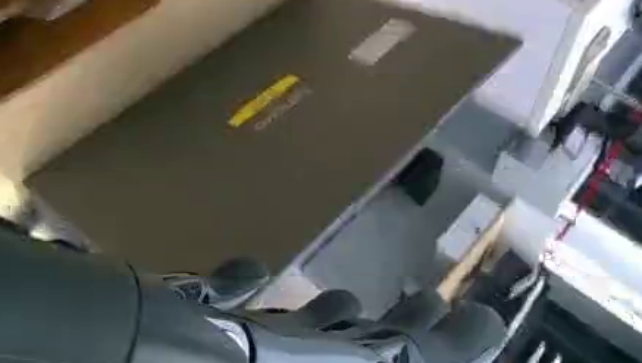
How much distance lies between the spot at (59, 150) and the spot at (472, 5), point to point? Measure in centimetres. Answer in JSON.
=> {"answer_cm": 48.0}
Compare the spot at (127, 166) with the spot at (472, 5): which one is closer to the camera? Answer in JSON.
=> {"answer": "spot at (127, 166)"}
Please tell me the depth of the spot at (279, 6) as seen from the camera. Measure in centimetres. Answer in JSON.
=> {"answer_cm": 64.7}
